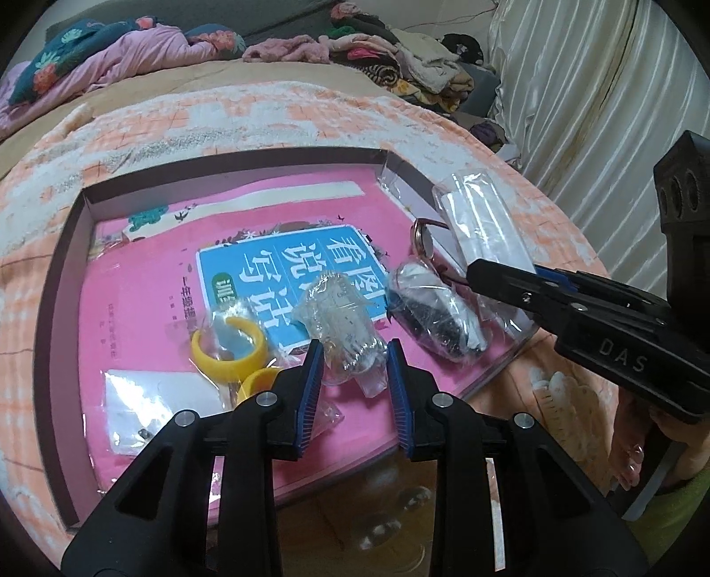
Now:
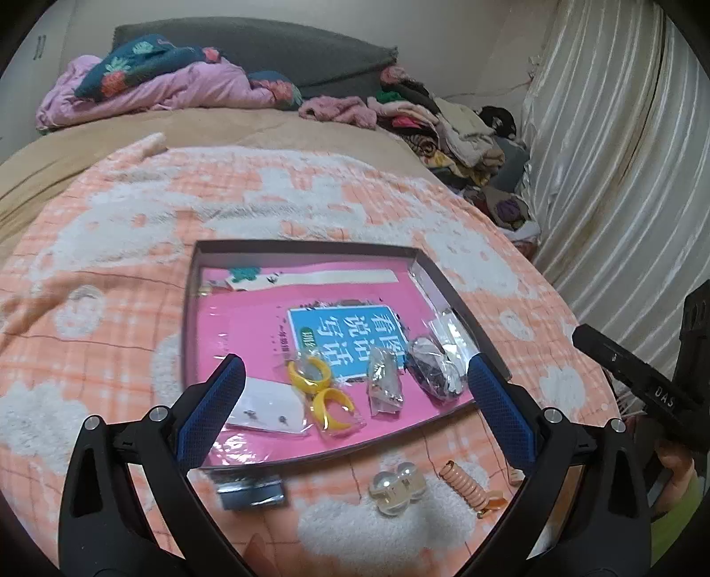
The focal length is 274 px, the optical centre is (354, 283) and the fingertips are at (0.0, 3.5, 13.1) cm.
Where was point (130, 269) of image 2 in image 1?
[22, 250]
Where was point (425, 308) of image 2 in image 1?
[406, 224]
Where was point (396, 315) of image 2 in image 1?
[365, 236]
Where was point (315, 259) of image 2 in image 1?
[243, 179]
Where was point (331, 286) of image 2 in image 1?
[265, 209]
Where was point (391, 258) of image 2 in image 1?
[352, 166]
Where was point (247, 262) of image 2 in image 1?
[151, 202]
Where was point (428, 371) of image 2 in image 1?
[428, 317]
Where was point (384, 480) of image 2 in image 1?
[376, 528]
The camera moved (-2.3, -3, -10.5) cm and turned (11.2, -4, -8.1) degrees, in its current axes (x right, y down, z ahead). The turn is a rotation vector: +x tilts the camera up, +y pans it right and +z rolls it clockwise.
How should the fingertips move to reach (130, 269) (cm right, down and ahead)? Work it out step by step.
Same point in image 1: (22, 250)
Lens distortion: too large to triangulate
Depth by eye: about 22.0 cm
Right of the camera: about -24.0 cm
Down from the camera: about -1.5 cm
From the fingertips = (right, down, depth) - fingertips = (-24.0, -1.5, 22.0) - (0.0, 3.5, 13.1) = (-24.0, -5.0, 8.9) cm
Would closing now pinch that exact spot? no
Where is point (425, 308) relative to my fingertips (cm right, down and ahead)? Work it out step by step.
Same point in image 1: (406, 224)
Lens distortion: too large to triangulate
Depth by eye: about 35.1 cm
Right of the camera: about 9.3 cm
Down from the camera: about 3.3 cm
From the fingertips = (right, down, depth) - fingertips = (9.3, 3.3, 35.1) - (0.0, 3.5, 13.1) = (9.3, -0.2, 22.0) cm
Would closing now pinch that exact spot? no
